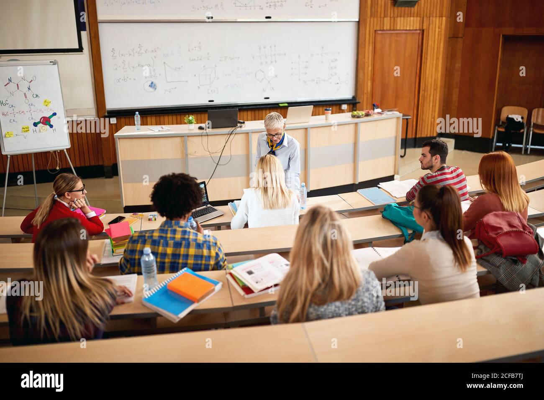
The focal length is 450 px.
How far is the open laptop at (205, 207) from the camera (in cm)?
394.5
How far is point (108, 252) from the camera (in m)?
2.992
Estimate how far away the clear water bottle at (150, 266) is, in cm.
242.4
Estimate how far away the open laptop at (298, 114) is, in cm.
605.5
